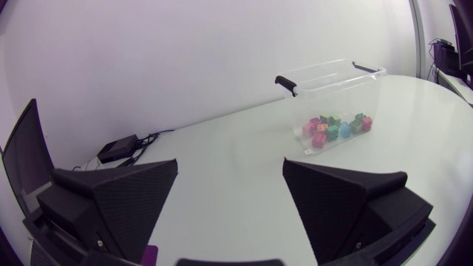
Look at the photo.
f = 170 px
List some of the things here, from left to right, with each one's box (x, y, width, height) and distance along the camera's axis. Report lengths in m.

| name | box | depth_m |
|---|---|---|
| black cable | [117, 130, 57, 37] | 0.710 |
| clear plastic storage bin | [276, 59, 111, 95] | 0.305 |
| colorful toy block | [302, 122, 14, 15] | 0.365 |
| colorful toy block | [312, 132, 15, 17] | 0.366 |
| colorful toy block | [316, 123, 12, 9] | 0.344 |
| colorful toy block | [320, 113, 10, 10] | 0.325 |
| colorful toy block | [325, 125, 13, 16] | 0.349 |
| colorful toy block | [327, 115, 14, 11] | 0.330 |
| colorful toy block | [339, 122, 11, 16] | 0.349 |
| colorful toy block | [350, 120, 12, 14] | 0.348 |
| colorful toy block | [361, 117, 11, 14] | 0.345 |

